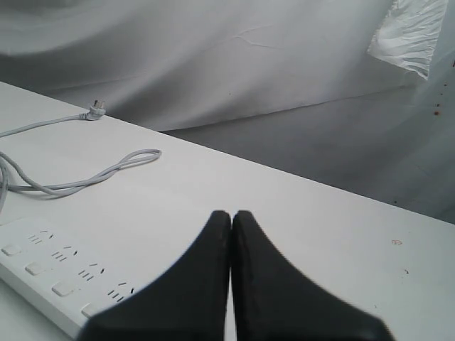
Pulling the switch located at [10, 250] to centre it in the picture: is the leading edge its right or left side?
right
Scanning the photo from its right edge to its left, does the centre come before or after the switch?
before
If you cut the picture in two and binned the half with the power strip, which half, right or left, did you bin?
left
To fix the centring error on the power strip, should the camera be rotated left or right?
left
